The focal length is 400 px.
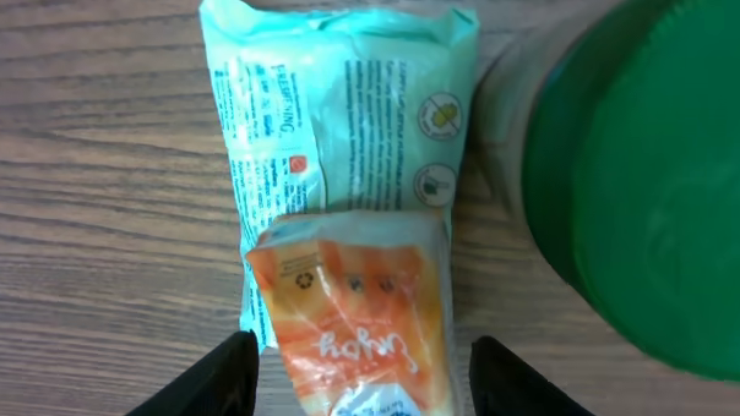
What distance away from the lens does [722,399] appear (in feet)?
0.526

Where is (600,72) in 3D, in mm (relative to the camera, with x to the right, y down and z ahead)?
(33, -19, 56)

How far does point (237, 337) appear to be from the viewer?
0.087 m

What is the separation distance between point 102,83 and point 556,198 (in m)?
0.153

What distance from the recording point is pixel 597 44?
0.061 m

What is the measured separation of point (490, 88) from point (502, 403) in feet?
0.271

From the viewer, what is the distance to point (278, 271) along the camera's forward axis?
4.02 inches

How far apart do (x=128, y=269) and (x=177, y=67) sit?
8.5 cm

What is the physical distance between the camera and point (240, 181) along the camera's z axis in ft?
0.402

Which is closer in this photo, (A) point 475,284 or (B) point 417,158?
(B) point 417,158

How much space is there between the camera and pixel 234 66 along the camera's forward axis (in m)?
0.111

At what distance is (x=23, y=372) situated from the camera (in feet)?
0.600

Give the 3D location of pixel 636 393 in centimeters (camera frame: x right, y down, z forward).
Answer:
(11.0, 7.6, 16.2)

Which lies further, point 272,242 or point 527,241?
point 527,241

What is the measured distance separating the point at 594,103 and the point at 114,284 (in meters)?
0.183

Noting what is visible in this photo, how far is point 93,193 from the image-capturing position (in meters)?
0.153

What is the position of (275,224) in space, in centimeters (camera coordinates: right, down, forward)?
(-2.7, 0.5, 11.3)

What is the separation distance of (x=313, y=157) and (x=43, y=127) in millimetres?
110

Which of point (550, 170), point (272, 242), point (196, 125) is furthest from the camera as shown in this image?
point (196, 125)

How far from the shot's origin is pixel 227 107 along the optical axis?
11.6cm

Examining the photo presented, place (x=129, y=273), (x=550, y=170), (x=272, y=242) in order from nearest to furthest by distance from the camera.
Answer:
(x=550, y=170) < (x=272, y=242) < (x=129, y=273)

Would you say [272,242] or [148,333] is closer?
[272,242]

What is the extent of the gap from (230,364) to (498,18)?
12.3cm
